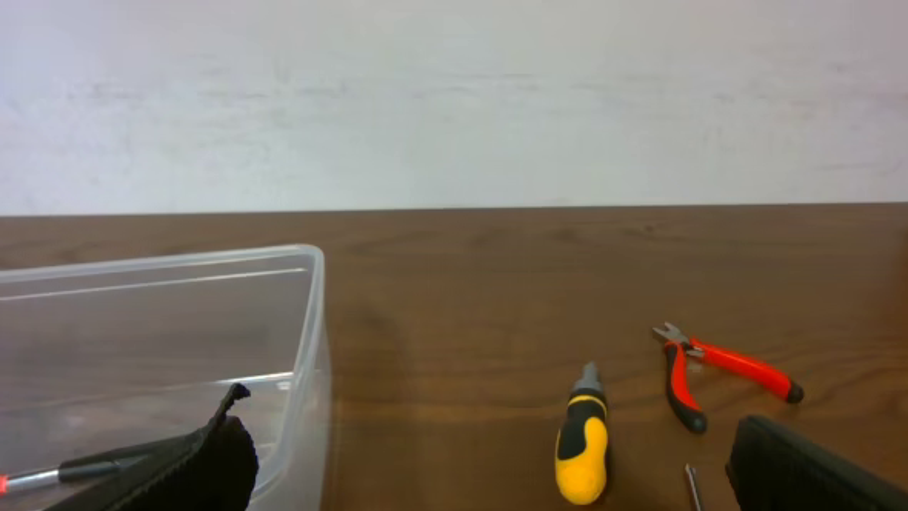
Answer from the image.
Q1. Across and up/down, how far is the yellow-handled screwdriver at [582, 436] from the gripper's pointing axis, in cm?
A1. 5.1 cm right; 12.2 cm down

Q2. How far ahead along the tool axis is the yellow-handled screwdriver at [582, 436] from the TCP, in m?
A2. 0.140 m

